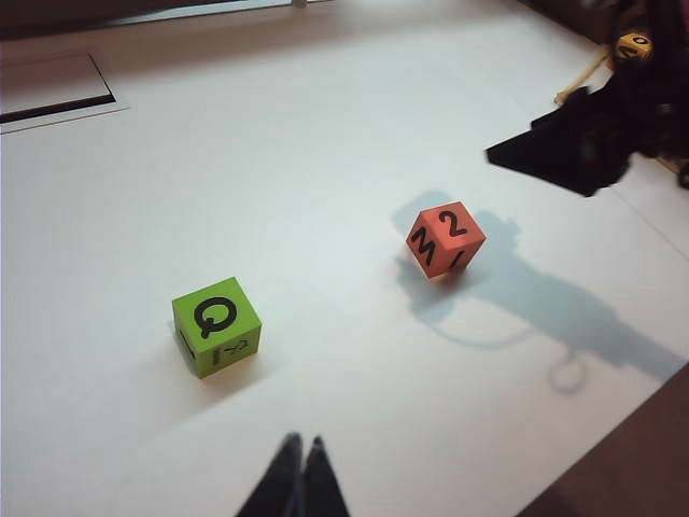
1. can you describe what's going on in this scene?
a green block and an orange-red block marked with black characters sit on a white tabletop. a dark, blurry object hangs over the right side and there's a shadow on the table below it. part of a yellow block shows in the top right corner, and dark pointed gripper tips poke in at the bottom.
2. Depth to the orange-red block at 444,240, please.
I'd estimate 473 mm.
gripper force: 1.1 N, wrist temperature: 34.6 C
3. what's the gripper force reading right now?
1.1 N
4. The point at 54,91 nearer to the lens than the point at 642,209? True or false?
True.
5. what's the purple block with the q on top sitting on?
that block is green, and it's on the white table.
6. Tell me how far into the scene the green block at 216,326 sits, measured from the camera.
Close to 372 mm.
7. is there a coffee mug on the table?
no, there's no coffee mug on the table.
